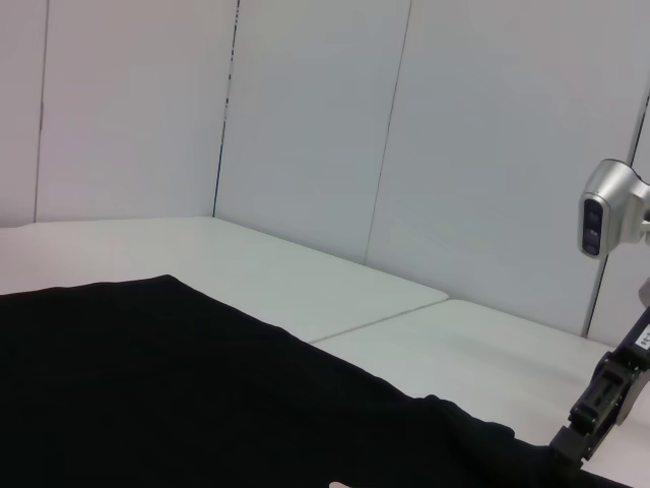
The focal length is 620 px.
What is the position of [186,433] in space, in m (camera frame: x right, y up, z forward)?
(-0.097, -0.137, 0.460)

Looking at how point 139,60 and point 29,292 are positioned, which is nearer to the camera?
point 29,292

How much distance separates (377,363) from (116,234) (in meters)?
0.545

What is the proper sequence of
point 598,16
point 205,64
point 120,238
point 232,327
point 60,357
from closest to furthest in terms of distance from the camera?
point 60,357 → point 232,327 → point 598,16 → point 120,238 → point 205,64

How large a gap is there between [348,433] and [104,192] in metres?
0.753

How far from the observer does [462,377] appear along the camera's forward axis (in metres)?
0.669

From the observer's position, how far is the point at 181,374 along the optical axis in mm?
549

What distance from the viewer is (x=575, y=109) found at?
867 mm

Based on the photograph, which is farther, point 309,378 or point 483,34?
point 483,34

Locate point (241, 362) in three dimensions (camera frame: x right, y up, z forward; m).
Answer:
(-0.074, -0.110, 0.594)

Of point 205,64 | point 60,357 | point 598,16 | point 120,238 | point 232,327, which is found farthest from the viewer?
point 205,64

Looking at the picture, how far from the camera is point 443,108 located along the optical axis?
98.2 centimetres

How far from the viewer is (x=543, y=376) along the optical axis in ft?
2.334

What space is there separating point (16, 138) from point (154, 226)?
27.0cm

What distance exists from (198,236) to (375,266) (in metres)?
0.320

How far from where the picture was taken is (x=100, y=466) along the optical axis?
16.02 inches

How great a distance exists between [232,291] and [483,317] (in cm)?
37.0

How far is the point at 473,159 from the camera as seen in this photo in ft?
3.156

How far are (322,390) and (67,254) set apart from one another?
47.8 centimetres

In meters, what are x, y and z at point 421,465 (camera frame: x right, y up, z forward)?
(0.078, -0.162, 0.464)

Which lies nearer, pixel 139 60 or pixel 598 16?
pixel 598 16

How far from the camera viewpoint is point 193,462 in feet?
1.404

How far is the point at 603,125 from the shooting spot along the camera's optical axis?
84.8 cm
